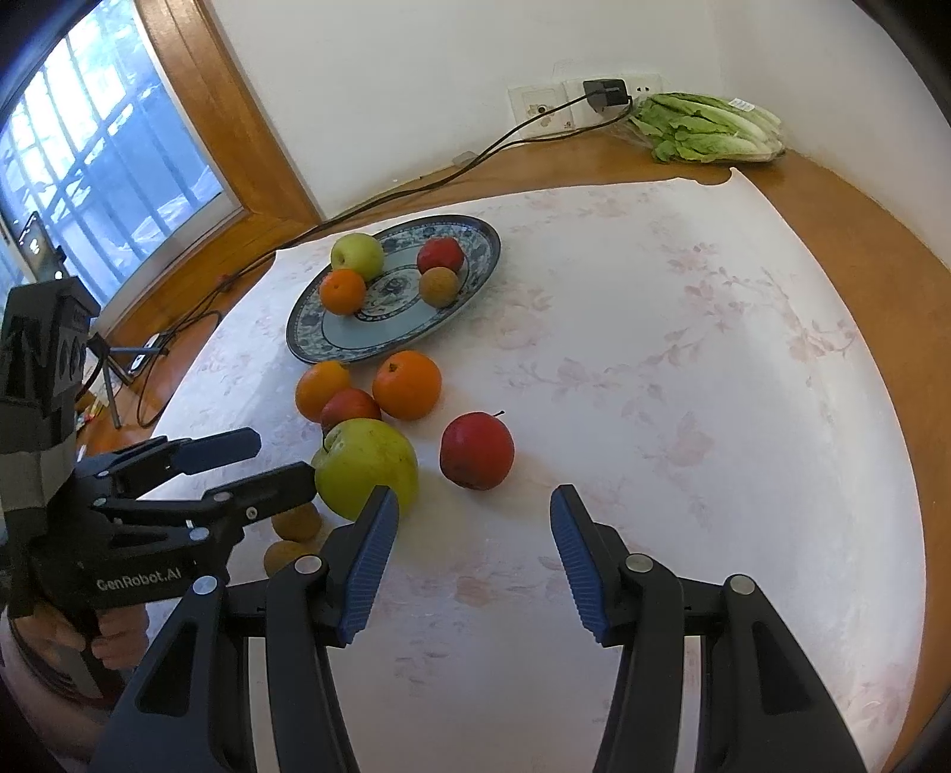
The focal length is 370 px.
1. Of the two, the blue patterned plate near (321, 339) and the big green apple near (364, 467), which is closest to the camera?
the big green apple
2. check: width of the red apple near (477, 451) < 0.06 meters?
yes
